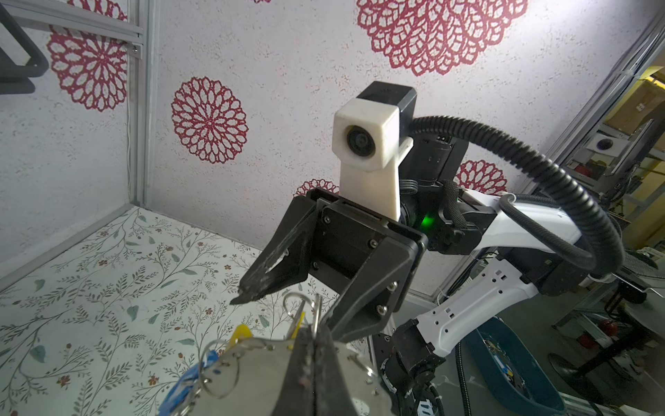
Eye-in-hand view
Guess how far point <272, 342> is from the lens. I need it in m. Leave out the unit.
0.113

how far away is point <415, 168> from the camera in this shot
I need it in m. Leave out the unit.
0.212

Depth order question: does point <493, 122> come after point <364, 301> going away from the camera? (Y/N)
Y.

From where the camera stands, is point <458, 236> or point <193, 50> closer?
point <458, 236>

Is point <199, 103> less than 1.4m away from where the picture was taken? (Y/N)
Y.

